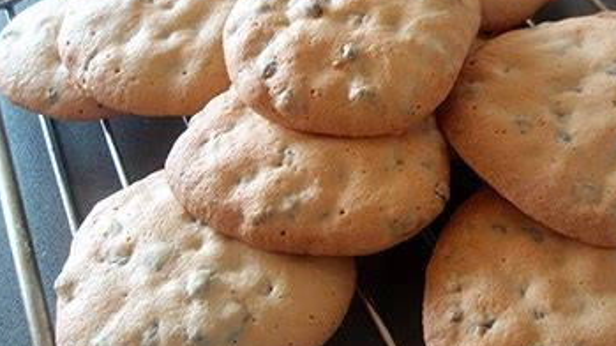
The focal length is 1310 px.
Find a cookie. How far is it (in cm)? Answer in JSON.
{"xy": [186, 302], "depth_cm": 31.2}
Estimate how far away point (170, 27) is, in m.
0.361
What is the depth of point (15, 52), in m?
0.386
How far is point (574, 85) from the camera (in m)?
0.329
